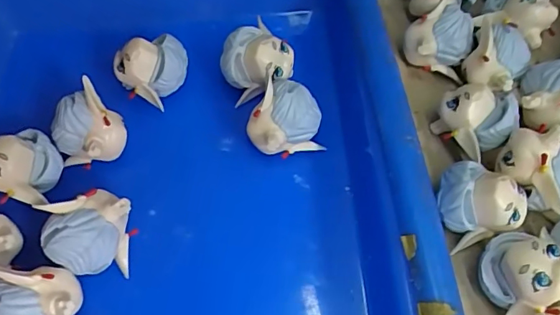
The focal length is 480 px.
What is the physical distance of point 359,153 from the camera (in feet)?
0.625

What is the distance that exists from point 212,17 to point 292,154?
0.079 metres

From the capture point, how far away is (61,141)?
17.5cm

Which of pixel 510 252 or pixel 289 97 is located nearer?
pixel 510 252

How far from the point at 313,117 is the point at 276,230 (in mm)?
44

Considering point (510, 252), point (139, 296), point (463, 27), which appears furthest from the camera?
point (463, 27)

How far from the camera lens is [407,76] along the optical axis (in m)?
0.201

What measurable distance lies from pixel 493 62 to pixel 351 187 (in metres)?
0.072

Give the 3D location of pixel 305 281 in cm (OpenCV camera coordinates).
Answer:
(0.9, 4.4, 16.8)

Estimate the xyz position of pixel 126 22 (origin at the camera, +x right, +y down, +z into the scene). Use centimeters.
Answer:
(-7.0, -6.2, 21.9)

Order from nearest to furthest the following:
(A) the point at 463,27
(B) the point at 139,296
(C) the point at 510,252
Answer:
(C) the point at 510,252
(B) the point at 139,296
(A) the point at 463,27

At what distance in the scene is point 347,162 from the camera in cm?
18.9

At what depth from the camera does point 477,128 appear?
0.171m

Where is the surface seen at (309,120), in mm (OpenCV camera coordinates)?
(11, -14, 175)

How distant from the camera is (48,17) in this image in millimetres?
217

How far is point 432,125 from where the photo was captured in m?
0.190

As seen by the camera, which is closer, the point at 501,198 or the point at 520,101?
the point at 501,198

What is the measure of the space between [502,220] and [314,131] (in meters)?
0.071

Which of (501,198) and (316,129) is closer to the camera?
(501,198)

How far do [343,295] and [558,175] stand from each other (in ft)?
0.266

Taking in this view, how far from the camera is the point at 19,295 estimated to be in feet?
0.469

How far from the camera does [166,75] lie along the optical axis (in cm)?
18.7

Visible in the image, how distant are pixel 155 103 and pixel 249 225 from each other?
62 mm
